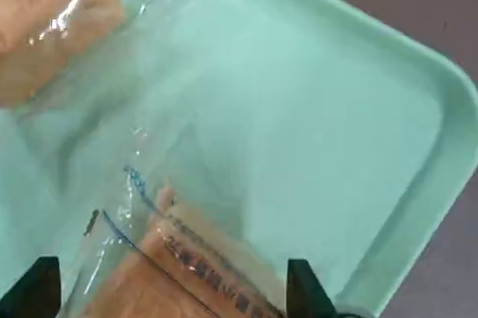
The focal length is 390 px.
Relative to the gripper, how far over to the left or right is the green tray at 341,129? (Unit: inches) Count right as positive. 2.7
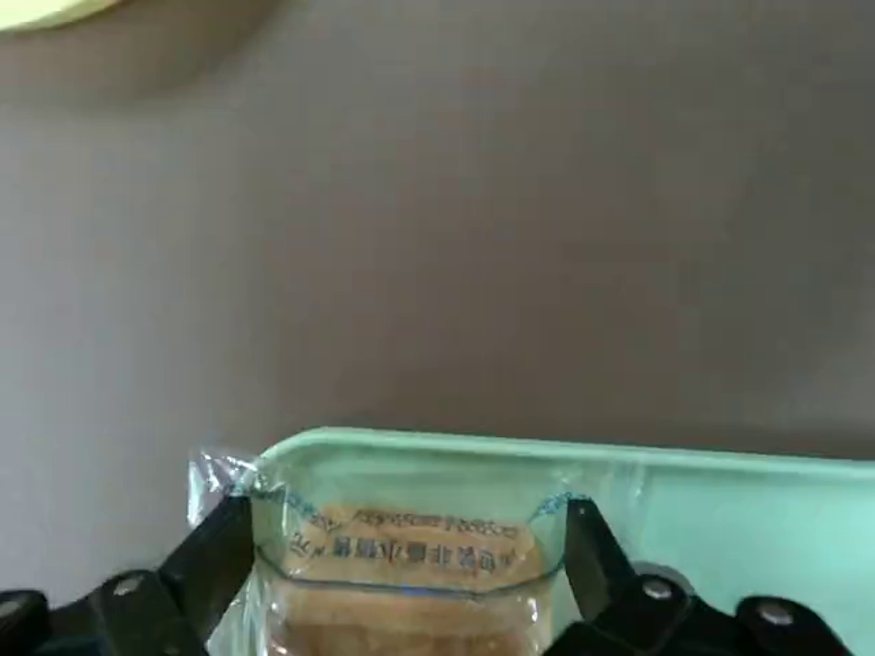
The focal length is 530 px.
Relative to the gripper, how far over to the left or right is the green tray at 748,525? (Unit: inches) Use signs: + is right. 4.0
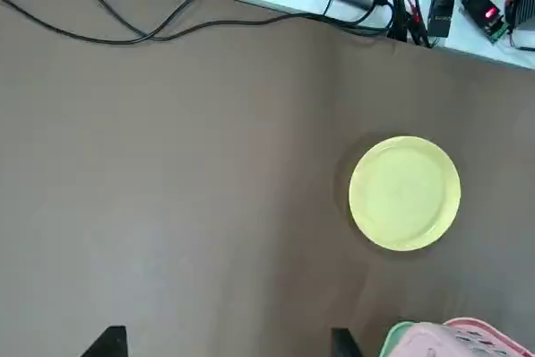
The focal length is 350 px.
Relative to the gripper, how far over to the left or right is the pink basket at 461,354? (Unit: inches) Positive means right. 9.6
